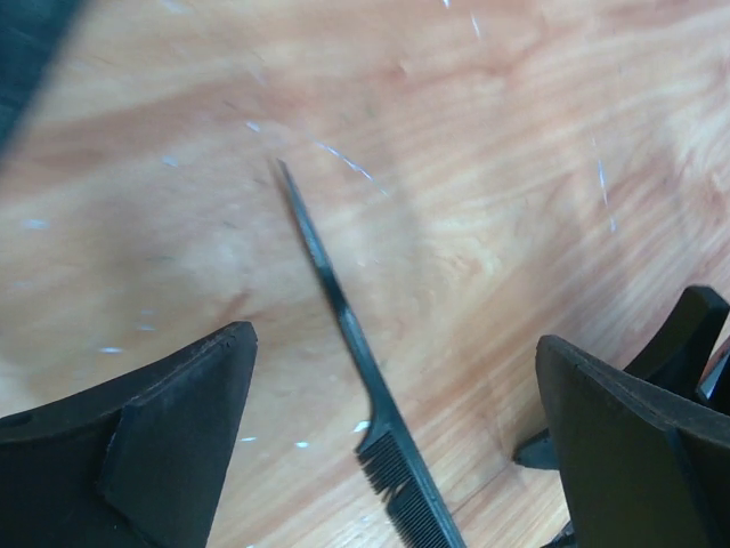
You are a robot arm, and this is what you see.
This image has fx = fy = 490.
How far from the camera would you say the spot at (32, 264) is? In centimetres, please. 13.9
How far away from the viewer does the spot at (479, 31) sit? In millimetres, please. 216
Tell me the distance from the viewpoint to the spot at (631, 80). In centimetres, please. 28.0
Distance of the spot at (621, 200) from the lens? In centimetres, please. 28.2
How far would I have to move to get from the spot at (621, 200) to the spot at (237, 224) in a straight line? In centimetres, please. 22.7
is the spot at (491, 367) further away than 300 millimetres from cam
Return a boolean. false
